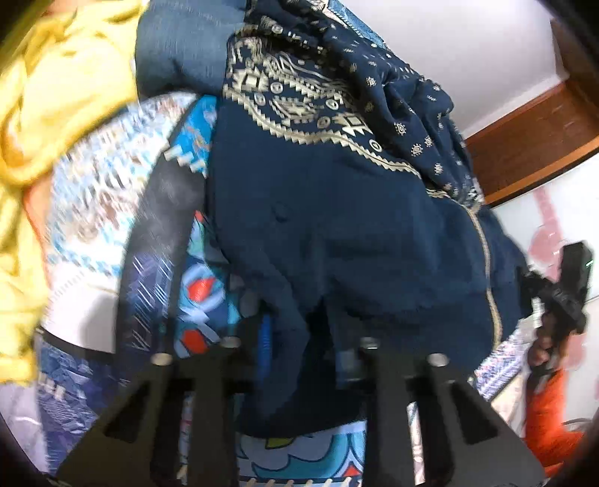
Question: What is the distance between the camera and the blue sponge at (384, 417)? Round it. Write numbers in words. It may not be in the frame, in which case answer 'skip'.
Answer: skip

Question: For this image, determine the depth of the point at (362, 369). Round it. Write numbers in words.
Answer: seven centimetres

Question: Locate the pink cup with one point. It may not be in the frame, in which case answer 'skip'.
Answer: skip

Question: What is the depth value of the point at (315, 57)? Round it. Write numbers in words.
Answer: nineteen centimetres

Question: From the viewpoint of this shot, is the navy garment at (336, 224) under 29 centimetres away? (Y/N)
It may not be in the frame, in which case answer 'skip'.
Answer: Y

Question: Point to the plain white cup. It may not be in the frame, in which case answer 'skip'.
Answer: skip

